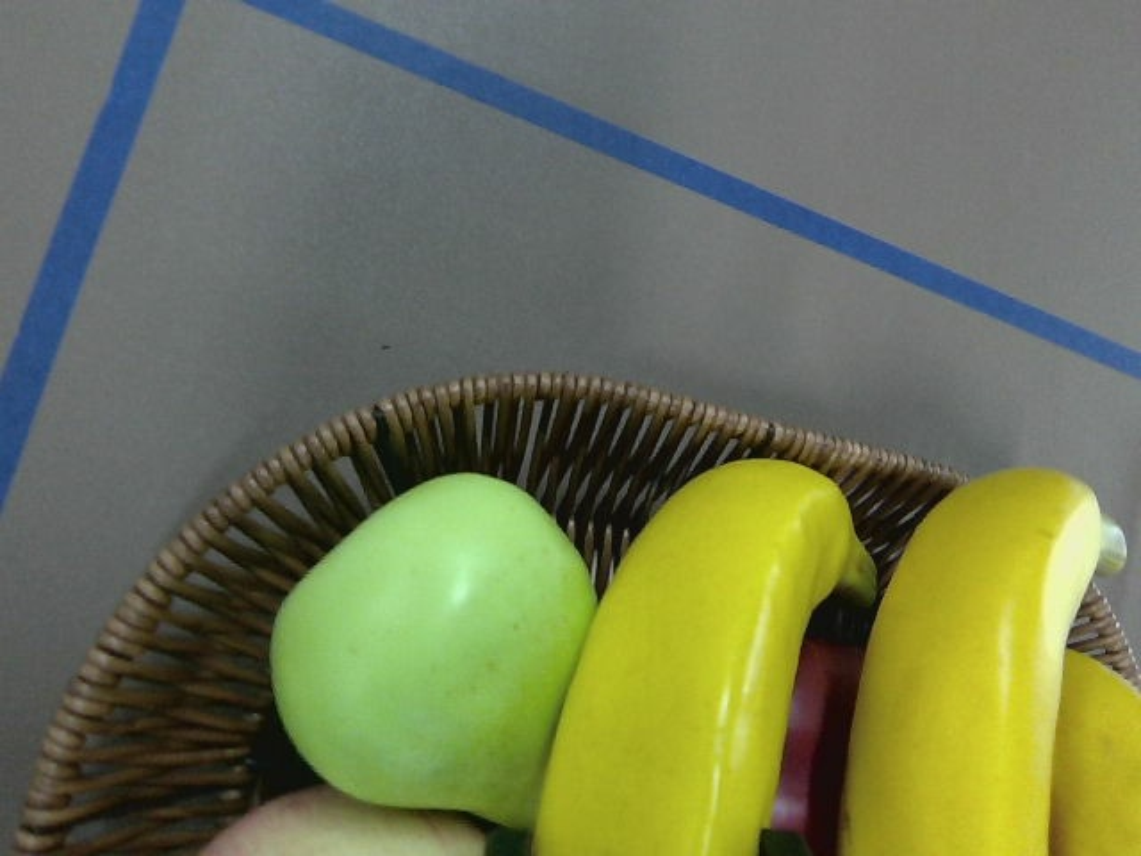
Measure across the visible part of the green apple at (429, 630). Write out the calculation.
Real size ≈ 6.7 cm
Edges: (379, 803), (476, 474)
Size in the image = √((476 − 379)² + (803 − 474)²) = 343 px
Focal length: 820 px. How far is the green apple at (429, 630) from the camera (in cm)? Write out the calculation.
Distance = focal length × real size ÷ size in the image = 820 × 6.7 ÷ 343 = 16.0 cm
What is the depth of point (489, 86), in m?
0.241
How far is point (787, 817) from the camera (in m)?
0.180
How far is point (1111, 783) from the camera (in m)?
0.191
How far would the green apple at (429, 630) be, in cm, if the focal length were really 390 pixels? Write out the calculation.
Distance = focal length × real size ÷ size in the image = 390 × 6.7 ÷ 343 = 7.6 cm
